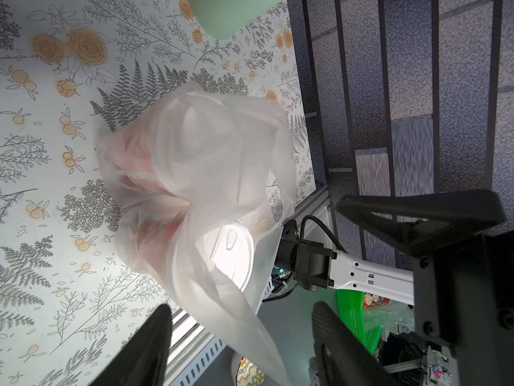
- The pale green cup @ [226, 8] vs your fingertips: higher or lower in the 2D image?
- In the 2D image, the pale green cup @ [226, 8] appears higher than the fingertips.
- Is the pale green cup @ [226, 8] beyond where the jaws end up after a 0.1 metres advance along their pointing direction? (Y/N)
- Y
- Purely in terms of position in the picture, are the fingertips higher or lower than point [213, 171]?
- The fingertips are lower in the picture.
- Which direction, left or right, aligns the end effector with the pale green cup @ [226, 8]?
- Hmm, left.
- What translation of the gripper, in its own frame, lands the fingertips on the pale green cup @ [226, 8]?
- The gripper should go 0.019 metres to the left, 0.161 metres up and 0.355 metres forward.
